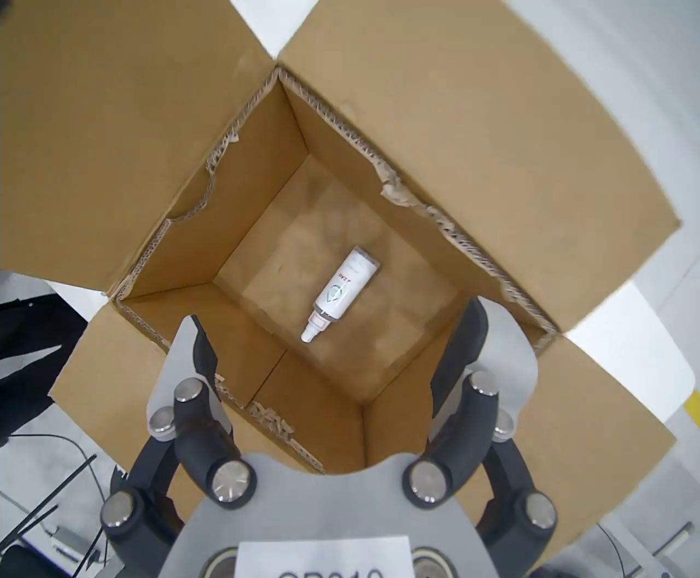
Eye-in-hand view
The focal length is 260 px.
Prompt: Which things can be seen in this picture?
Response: A robot gripper, an open cardboard box, a small bottle with a pointed tip, and some cables are in view.

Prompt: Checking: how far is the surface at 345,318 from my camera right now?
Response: 36.7 cm.

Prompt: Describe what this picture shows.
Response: A two-fingered gripper is positioned over an open cardboard box with a single small white bottle lying at the bottom.

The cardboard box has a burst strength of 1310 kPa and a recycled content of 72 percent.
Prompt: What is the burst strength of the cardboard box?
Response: 1310 kPa

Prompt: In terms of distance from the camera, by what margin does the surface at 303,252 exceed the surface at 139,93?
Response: 20.7 cm.

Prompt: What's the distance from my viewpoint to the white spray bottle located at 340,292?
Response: 32.5 cm.

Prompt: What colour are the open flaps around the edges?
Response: Brown

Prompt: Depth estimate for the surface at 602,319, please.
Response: 35.7 cm.

